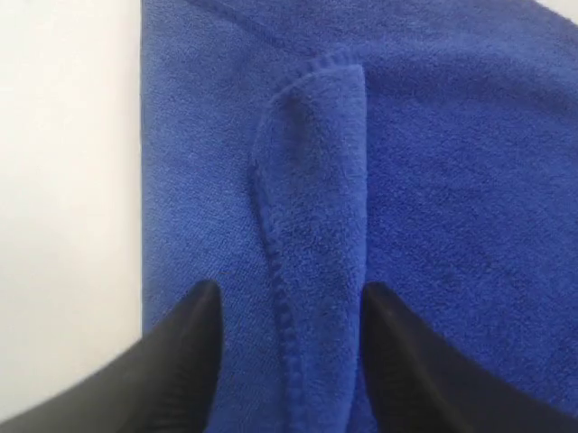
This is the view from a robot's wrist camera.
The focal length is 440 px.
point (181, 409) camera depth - 8 cm.
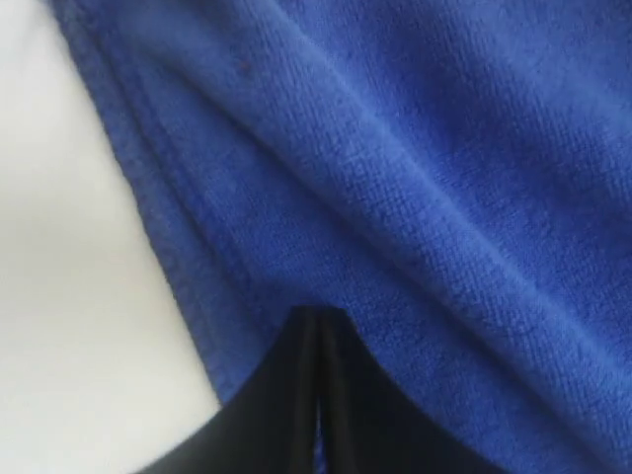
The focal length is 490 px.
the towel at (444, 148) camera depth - 13 cm.
